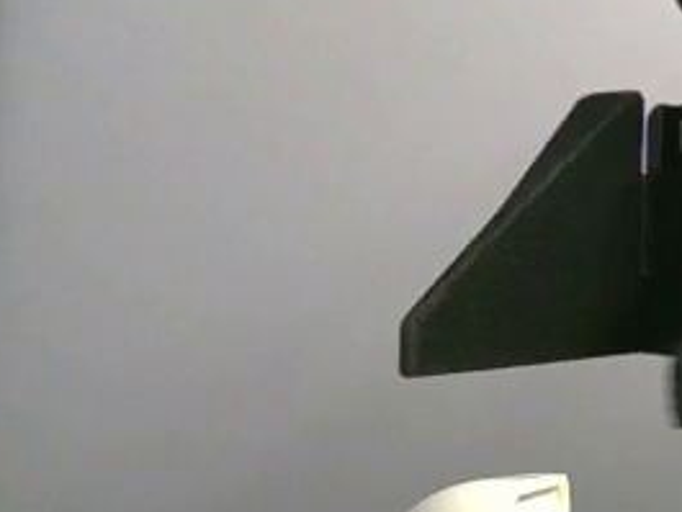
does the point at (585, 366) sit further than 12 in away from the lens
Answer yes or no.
Yes.
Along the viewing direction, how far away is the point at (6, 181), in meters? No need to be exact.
0.93 m.
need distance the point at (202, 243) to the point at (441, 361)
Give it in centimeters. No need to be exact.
64 cm.
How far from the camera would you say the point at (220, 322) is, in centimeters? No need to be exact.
86 cm.
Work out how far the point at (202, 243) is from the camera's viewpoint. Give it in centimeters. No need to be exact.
86 cm.
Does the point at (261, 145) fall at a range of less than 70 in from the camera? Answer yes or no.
Yes.
